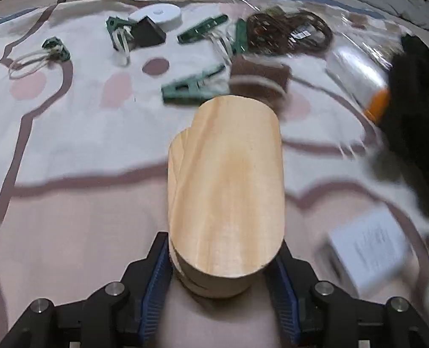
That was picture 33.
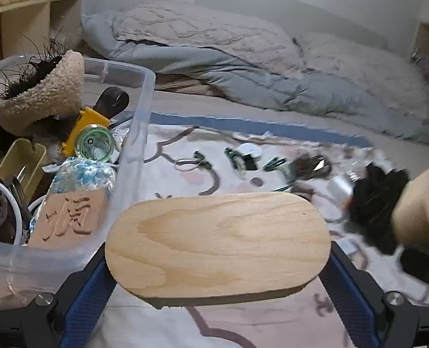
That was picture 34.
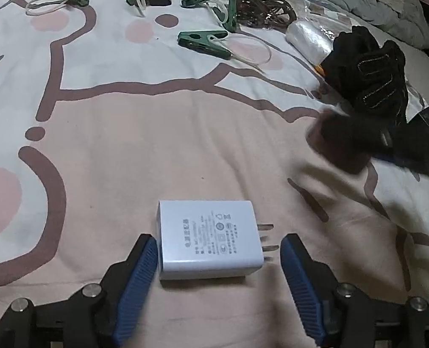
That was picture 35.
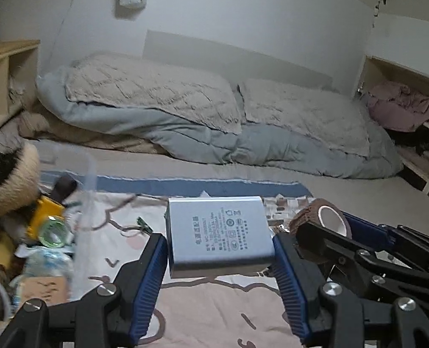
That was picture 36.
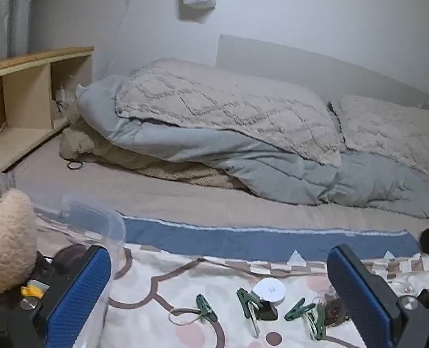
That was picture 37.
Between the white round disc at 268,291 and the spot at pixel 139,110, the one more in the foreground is the white round disc at 268,291.
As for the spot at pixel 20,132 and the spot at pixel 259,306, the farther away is the spot at pixel 20,132.
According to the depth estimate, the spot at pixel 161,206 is 60.9 centimetres from the camera.
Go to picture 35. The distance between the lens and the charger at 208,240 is 11.1 centimetres.
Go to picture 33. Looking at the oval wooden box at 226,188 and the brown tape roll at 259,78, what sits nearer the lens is the oval wooden box.
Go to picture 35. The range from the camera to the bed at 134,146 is 14.9 centimetres.
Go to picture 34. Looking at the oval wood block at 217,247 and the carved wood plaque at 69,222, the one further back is the carved wood plaque.
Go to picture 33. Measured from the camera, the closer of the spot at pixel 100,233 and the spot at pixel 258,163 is the spot at pixel 258,163.
